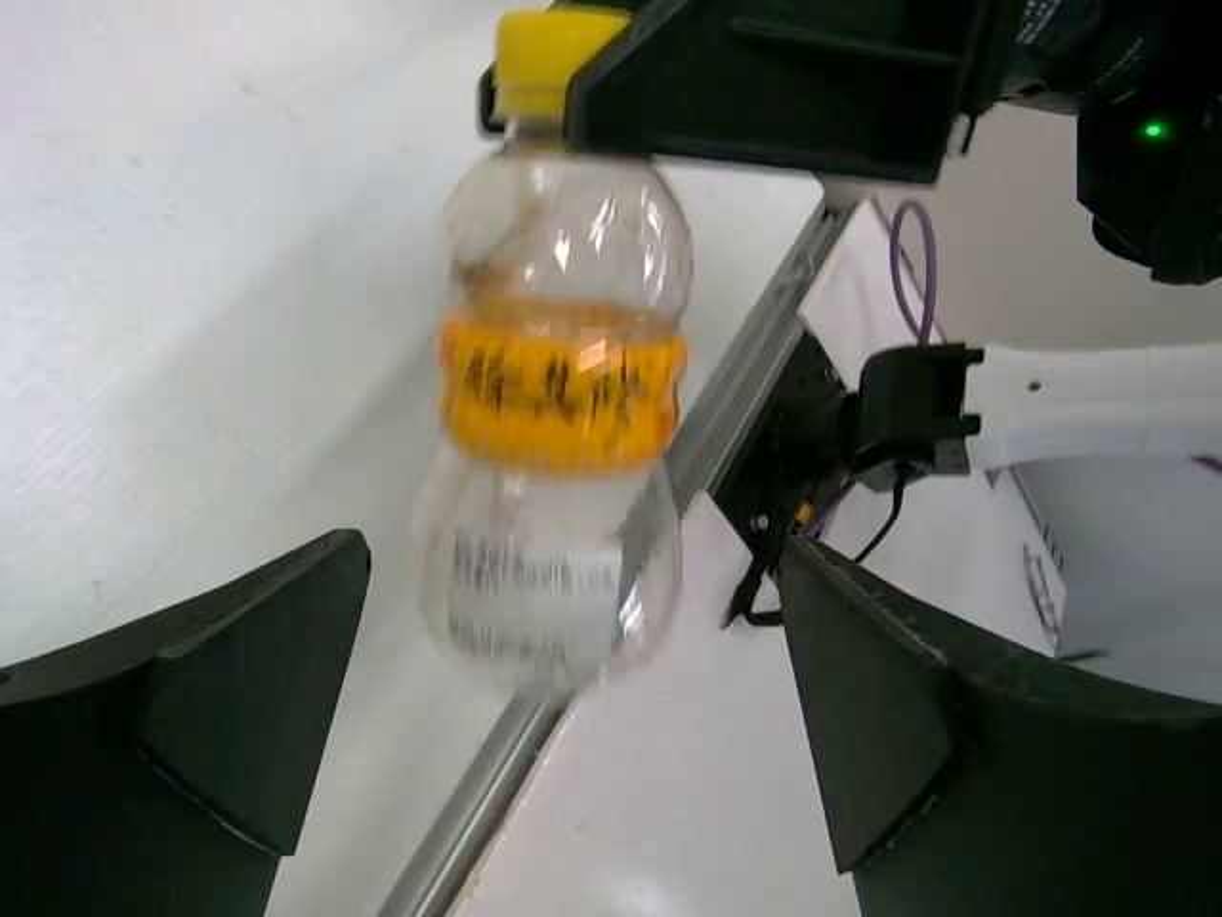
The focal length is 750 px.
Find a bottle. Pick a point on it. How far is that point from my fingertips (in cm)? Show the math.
Where the fingertips would meet: pixel (569, 550), depth ≈ 14.9 cm
Bottle: pixel (545, 524), depth ≈ 14.8 cm
Ahead = object depth − fingertip depth = 14.8 − 14.9 = -0.1 cm
Right of the fingertips ≈ -0.5 cm
Down from the fingertips ≈ -0.5 cm
Distance = √(ahead² + right² + down²) = √((-0.1)² + (-0.5)² + (-0.5)²) = 0.7 cm
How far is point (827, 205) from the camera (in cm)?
68.3
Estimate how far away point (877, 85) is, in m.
0.154
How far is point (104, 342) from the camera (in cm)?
28.9
